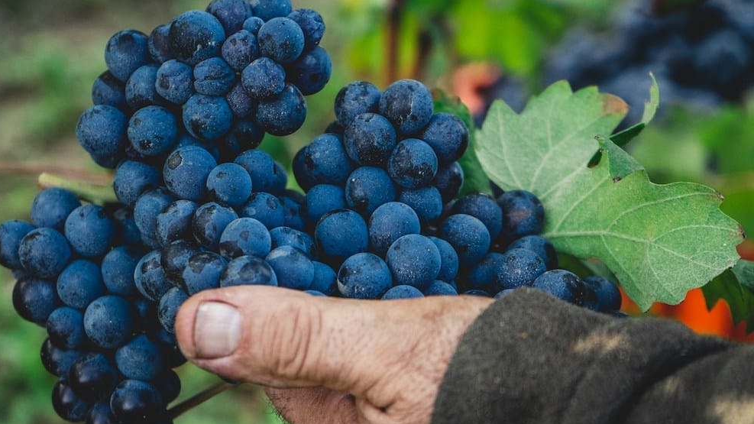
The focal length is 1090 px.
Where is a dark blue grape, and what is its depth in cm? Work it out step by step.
Pixel: (102, 133)
Edge pixels: (95, 105), (111, 167)
Apparent size = √((111 − 95)² + (167 − 105)²) = 64 px
Real size ≈ 1.6 cm
Depth = focal length × real size ÷ apparent size = 1090 × 1.6 ÷ 64 = 27.2 cm
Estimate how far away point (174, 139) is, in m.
0.277
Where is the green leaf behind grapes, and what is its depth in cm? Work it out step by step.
Pixel: (607, 195)
Edge pixels: (492, 108), (713, 276)
Apparent size = √((713 − 492)² + (276 − 108)²) = 278 px
Real size ≈ 7.5 cm
Depth = focal length × real size ÷ apparent size = 1090 × 7.5 ÷ 278 = 29.4 cm
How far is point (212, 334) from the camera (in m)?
0.245
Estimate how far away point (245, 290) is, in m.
0.247
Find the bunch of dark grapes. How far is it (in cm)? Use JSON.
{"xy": [247, 205], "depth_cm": 26.9}
